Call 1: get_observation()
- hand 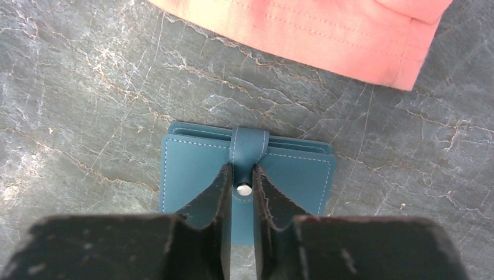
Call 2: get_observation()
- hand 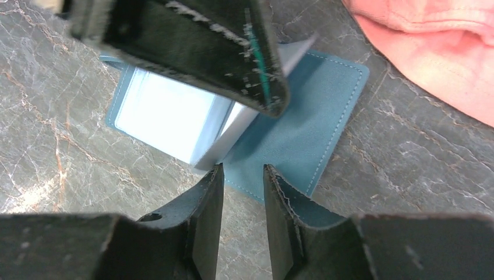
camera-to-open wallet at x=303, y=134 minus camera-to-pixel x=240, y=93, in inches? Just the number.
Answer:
2.6
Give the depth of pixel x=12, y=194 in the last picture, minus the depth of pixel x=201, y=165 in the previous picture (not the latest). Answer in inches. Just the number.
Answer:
1.9
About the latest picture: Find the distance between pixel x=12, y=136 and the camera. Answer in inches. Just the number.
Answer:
7.8
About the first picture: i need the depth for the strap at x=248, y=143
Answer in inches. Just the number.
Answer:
5.6
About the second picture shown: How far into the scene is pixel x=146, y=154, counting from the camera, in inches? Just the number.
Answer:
7.5
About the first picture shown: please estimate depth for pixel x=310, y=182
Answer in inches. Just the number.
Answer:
6.2
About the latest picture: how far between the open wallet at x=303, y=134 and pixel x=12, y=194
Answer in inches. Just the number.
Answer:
9.2
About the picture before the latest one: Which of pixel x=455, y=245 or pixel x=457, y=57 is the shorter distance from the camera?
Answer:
pixel x=457, y=57
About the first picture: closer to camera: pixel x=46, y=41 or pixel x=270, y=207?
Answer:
pixel x=270, y=207
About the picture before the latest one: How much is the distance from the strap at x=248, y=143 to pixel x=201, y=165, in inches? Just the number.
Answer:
1.3
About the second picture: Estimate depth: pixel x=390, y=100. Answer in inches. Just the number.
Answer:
6.9
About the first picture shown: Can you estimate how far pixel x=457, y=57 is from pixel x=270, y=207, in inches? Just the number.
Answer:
5.9
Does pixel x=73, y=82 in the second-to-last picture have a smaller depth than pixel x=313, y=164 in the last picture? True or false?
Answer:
true
